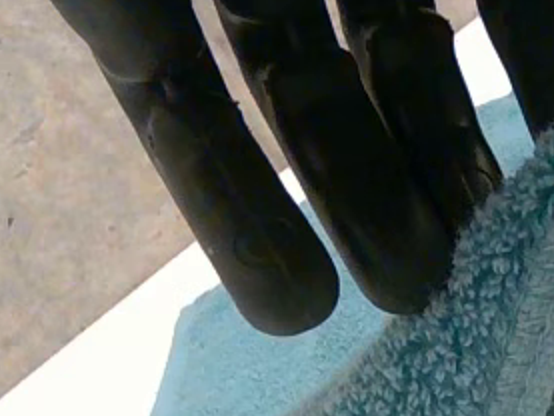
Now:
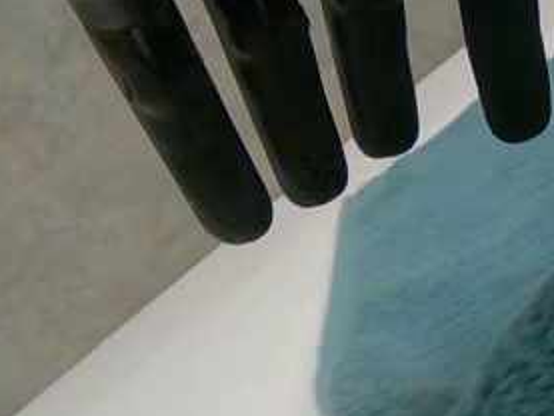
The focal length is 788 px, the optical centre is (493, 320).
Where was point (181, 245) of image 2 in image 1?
[23, 347]
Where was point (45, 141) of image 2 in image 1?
out of view
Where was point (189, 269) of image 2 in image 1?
[32, 371]
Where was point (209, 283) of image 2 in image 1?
[50, 387]
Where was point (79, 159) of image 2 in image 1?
out of view
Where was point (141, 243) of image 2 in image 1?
out of view
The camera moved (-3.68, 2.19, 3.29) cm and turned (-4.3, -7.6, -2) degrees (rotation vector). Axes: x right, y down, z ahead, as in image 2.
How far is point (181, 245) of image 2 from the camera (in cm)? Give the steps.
Same point in image 1: (23, 347)
Lens distortion: too large to triangulate
Depth ≈ 63.5 cm
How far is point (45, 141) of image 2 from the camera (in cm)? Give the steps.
Same point in image 1: out of view, so can't triangulate
Depth ≈ 57.7 cm
